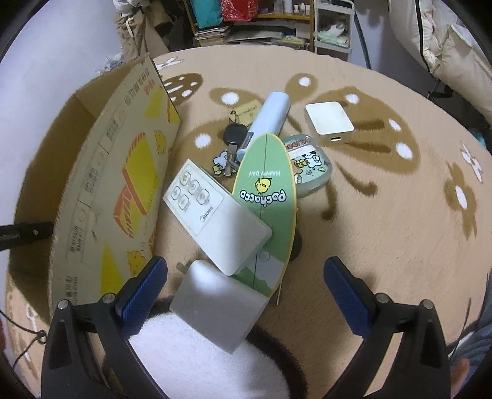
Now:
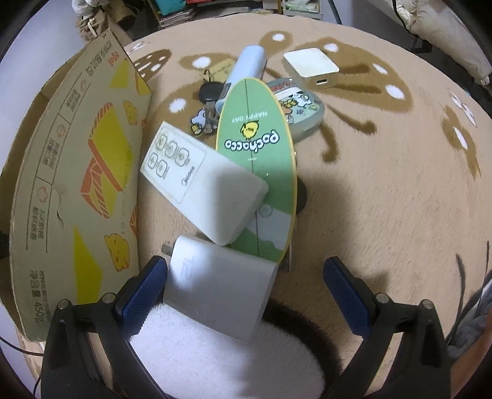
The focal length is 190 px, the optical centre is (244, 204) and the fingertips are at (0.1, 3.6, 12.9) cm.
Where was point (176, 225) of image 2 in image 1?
[189, 251]
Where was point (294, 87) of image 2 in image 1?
[308, 146]
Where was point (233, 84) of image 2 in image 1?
[255, 136]
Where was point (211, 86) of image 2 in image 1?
[235, 128]
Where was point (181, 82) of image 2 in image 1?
[209, 117]
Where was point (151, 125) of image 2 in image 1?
[177, 155]
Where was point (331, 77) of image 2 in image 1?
[345, 135]
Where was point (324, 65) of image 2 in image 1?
[341, 122]
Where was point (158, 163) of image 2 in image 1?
[180, 196]
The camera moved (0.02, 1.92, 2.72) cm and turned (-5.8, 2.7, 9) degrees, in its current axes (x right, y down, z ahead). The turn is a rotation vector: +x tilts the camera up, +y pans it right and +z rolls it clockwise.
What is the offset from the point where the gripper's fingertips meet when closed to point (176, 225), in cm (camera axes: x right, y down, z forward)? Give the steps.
Match in image 1: (189, 251)
Lens distortion: too large to triangulate
Estimated depth: about 13.9 cm
Right of the camera: about -5.3 cm
Down from the camera: about 1.6 cm
Offset = (right, down, depth) - fingertips = (-5.3, 1.6, 13.9) - (0.1, 3.6, 12.9) = (-5.4, -2.0, 1.0) cm
Between the fingers? no
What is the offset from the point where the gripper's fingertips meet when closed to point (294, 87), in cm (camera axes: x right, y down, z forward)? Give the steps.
Match in image 1: (308, 146)
Lens distortion: too large to triangulate
Estimated depth: about 13.5 cm
Right of the camera: about 4.1 cm
Down from the camera: about -9.8 cm
Offset = (right, down, depth) - fingertips = (4.1, -9.8, 13.5) - (0.1, 3.6, 12.9) = (4.0, -13.4, 0.6) cm
Between the fingers? no
